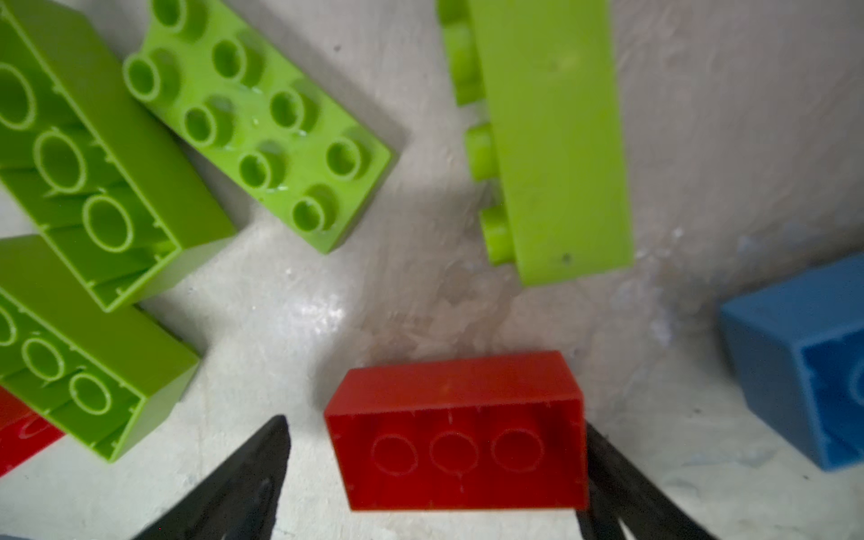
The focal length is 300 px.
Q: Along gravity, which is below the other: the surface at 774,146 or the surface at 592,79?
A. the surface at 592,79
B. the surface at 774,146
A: B
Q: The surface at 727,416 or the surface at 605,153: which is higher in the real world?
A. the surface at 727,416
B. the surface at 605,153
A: B
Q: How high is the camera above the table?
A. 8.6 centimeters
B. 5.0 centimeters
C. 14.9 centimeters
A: A
